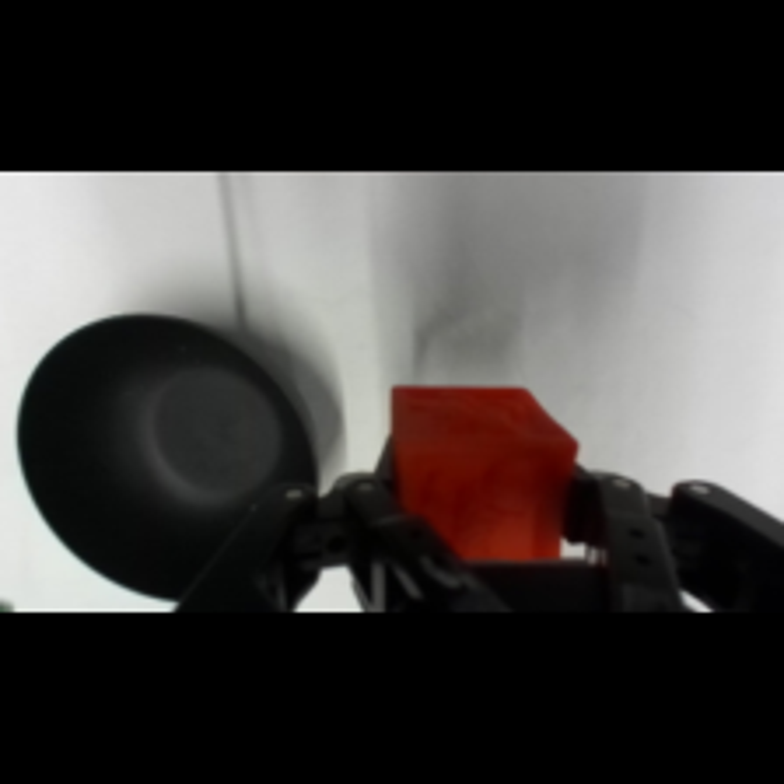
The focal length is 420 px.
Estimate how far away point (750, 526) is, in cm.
10.0
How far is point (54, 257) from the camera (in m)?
0.269
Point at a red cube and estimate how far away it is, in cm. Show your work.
Position in the image: (477, 470)
Endpoints: (393, 472), (572, 472)
Size in pixels = 572 - 393 = 179 px
Real size: about 5.3 cm
Depth = focal length * real size / size in pixels = 420 * 5.3 / 179 = 12.4 cm
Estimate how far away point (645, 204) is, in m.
0.236
